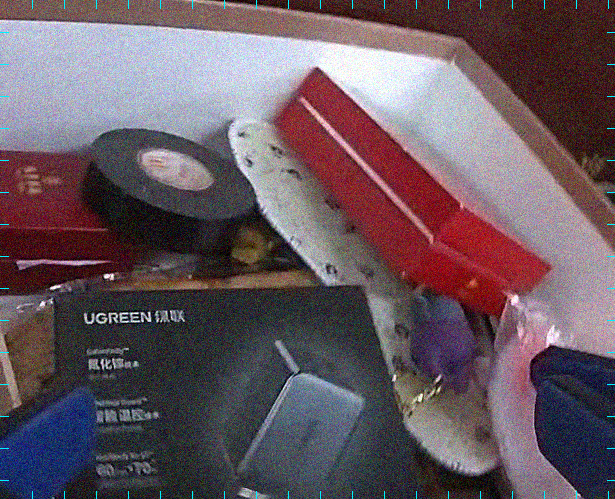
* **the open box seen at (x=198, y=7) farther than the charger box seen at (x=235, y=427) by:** 125 mm.
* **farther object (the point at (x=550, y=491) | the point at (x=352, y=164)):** The point at (x=352, y=164).
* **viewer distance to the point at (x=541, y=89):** 499 mm.
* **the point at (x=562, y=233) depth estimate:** 367 mm.
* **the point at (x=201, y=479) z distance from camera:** 179 mm.
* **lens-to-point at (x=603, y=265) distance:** 347 mm.
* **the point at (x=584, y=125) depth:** 562 mm.
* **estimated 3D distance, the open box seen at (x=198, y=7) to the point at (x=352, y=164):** 107 mm.
